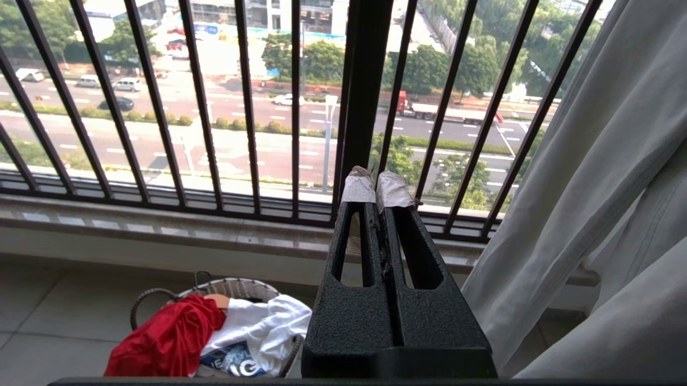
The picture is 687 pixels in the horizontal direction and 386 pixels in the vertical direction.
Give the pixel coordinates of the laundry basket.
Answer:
[236,288]

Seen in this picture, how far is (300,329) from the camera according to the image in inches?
30.09

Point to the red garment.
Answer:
(166, 338)

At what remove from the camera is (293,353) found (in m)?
0.721
